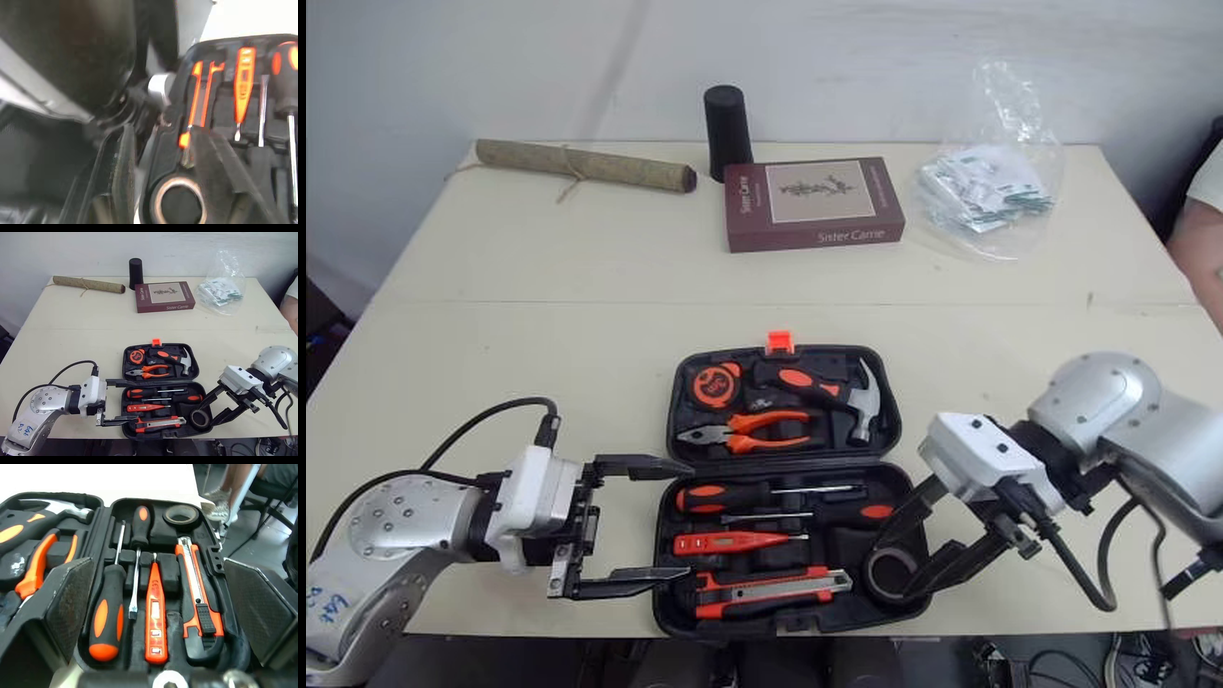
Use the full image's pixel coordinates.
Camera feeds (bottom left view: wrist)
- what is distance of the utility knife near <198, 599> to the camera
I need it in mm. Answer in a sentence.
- From the viewpoint of this photo, the utility knife near <198, 599> is 175 millimeters away.
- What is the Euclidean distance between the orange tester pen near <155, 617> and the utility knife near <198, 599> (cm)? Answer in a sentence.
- distance from the orange tester pen near <155, 617> to the utility knife near <198, 599> is roughly 4.7 centimeters
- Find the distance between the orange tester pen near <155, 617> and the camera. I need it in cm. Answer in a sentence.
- In camera coordinates, the orange tester pen near <155, 617> has a depth of 15.9 centimeters.
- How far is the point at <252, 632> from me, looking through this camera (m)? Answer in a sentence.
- The z-distance from the camera to the point at <252, 632> is 0.072 meters.
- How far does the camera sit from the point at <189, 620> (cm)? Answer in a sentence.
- The estimated depth of the point at <189, 620> from the camera is 16.0 centimeters.
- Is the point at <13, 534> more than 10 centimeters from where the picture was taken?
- yes
